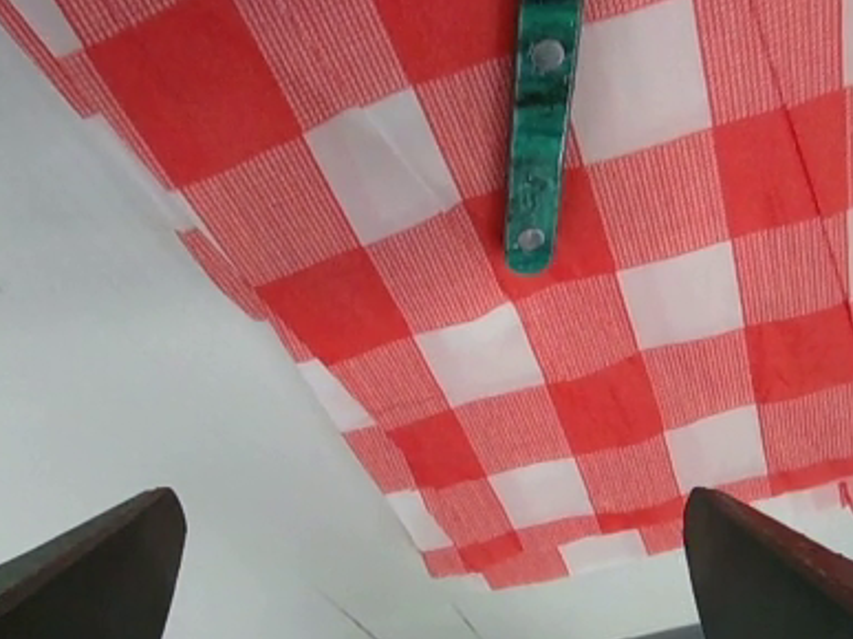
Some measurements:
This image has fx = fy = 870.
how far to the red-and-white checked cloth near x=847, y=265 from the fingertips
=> About 0.132 meters
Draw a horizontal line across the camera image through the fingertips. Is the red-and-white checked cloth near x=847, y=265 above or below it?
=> Above
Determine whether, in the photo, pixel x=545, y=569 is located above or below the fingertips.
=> Below
